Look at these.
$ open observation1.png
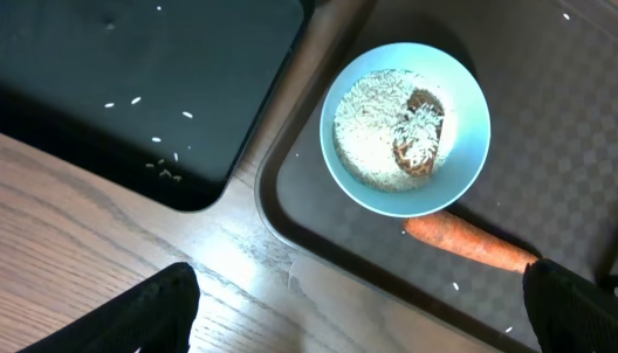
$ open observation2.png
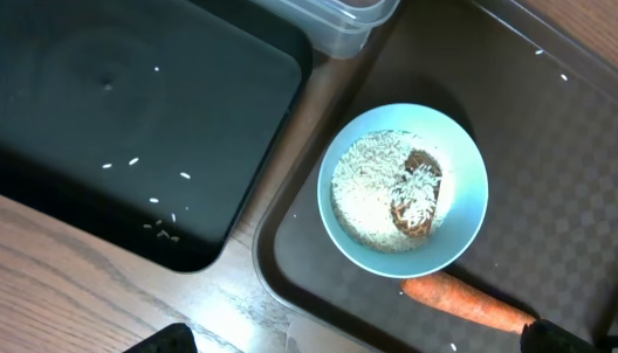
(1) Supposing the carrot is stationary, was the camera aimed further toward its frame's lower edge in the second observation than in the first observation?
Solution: no
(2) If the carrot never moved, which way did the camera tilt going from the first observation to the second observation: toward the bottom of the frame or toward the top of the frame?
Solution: toward the top of the frame
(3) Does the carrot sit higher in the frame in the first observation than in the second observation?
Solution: yes
